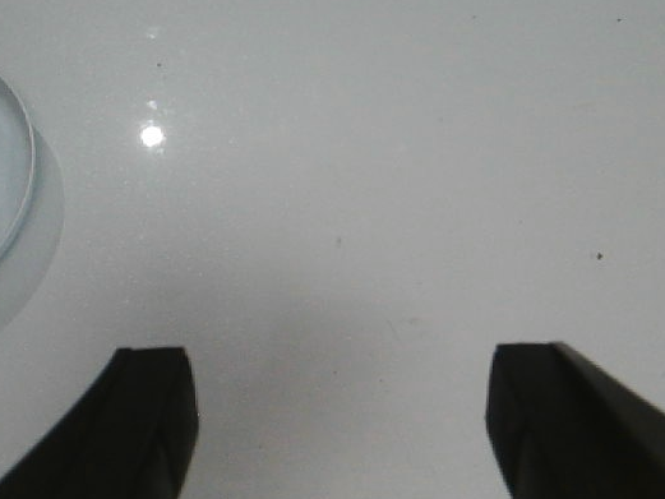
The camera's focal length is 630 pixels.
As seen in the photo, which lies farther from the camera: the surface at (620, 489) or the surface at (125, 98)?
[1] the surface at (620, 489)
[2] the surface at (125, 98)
[2]
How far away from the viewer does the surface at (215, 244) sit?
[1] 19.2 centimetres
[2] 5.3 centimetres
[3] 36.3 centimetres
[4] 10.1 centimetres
[3]
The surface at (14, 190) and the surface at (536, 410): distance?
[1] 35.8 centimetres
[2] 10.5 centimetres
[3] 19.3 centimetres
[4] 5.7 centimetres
[1]
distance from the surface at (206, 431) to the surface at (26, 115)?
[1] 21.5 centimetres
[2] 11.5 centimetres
[1]
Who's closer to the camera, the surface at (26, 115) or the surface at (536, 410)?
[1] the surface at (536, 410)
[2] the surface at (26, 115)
[1]
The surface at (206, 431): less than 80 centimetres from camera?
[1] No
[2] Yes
[2]
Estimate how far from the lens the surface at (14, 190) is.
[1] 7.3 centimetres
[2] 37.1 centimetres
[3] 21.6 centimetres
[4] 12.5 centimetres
[2]
